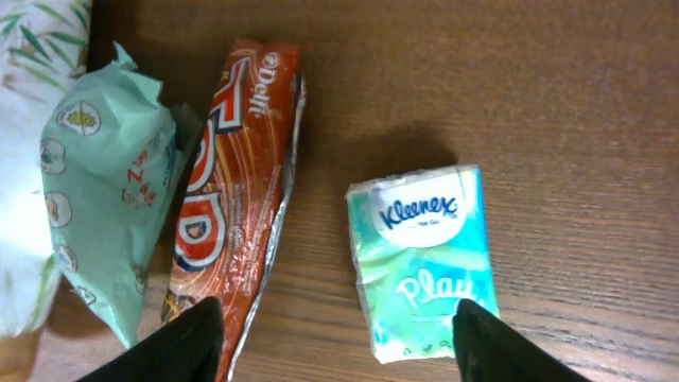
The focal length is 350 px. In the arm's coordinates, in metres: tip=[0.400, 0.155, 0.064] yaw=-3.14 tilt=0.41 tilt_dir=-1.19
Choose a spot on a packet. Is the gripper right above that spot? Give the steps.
Packet: pixel (420, 253)
Spot straight below the gripper: (354, 271)
Offset right in the image ≈ 0.025 m
Offset up in the image ≈ 0.010 m
Image right, in the arm's axes = (cos(yaw), sin(yaw)) = (cos(-3.14), sin(-3.14)) = (-1.000, -0.002)
Image up, in the arm's axes = (-sin(yaw), cos(yaw)) = (0.002, -1.000)
Move = offset right * image right + offset up * image up = 0.025 * (-1.000, -0.002) + 0.010 * (0.002, -1.000) = (-0.025, -0.010) m
New position = tip + move = (0.400, 0.155) + (-0.025, -0.010) = (0.375, 0.145) m
Distance to move = sqrt((-0.025)^2 + (-0.010)^2) = 0.027 m
Lined up (within 0.02 m)? 0.027 >= 0.02, so no
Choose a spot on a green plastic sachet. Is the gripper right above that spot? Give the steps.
Green plastic sachet: pixel (111, 158)
Spot straight below the gripper: (354, 271)
Offset right in the image ≈ -0.095 m
Offset up in the image ≈ 0.045 m
Image right, in the arm's axes = (cos(yaw), sin(yaw)) = (cos(-3.14), sin(-3.14)) = (-1.000, -0.002)
Image up, in the arm's axes = (-sin(yaw), cos(yaw)) = (0.002, -1.000)
Move = offset right * image right + offset up * image up = -0.095 * (-1.000, -0.002) + 0.045 * (0.002, -1.000) = (0.095, -0.045) m
New position = tip + move = (0.400, 0.155) + (0.095, -0.045) = (0.495, 0.110) m
Distance to move = sqrt(0.095^2 + (-0.045)^2) = 0.105 m
Lined up (within 0.02 m)? 0.105 >= 0.02, so no
